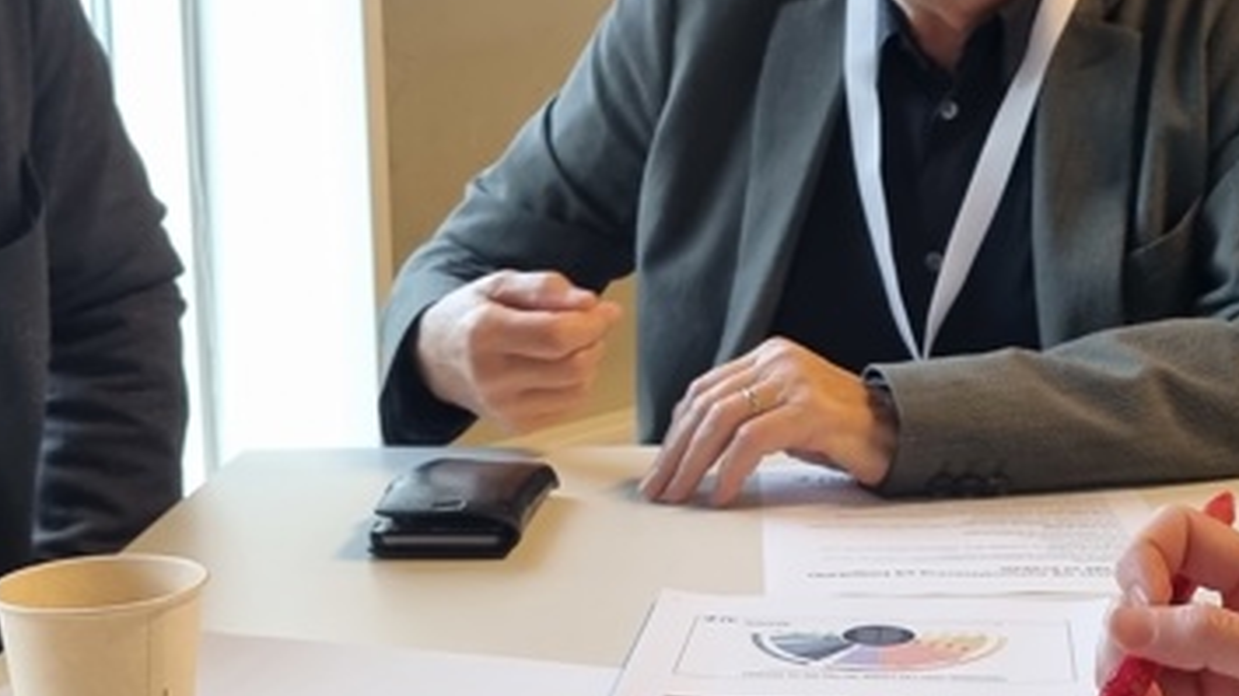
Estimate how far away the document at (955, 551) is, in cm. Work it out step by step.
Edge pixels: (761, 536), (1131, 536)
True size ≈ 19.9 cm
Size in pixels = 1131 − 761 = 370 px
Focal length ≈ 2520 px
Distance from the camera = focal length × true size ÷ size in pixels = 2520 × 19.9 ÷ 370 = 135.5 cm
